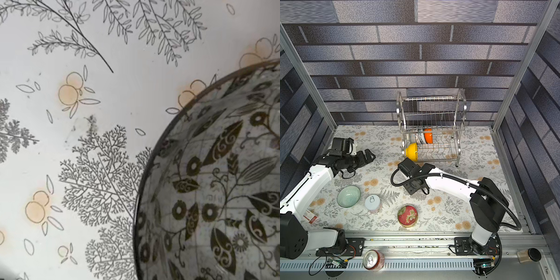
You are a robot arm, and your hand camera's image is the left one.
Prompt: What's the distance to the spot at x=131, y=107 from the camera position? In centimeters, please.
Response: 17

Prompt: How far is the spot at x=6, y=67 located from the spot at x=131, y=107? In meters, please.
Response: 0.07

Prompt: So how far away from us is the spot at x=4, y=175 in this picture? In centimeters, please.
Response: 17

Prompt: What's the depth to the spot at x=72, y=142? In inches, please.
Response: 7

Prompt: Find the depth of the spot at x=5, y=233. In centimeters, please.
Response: 17

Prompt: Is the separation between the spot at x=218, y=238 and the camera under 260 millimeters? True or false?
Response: True.

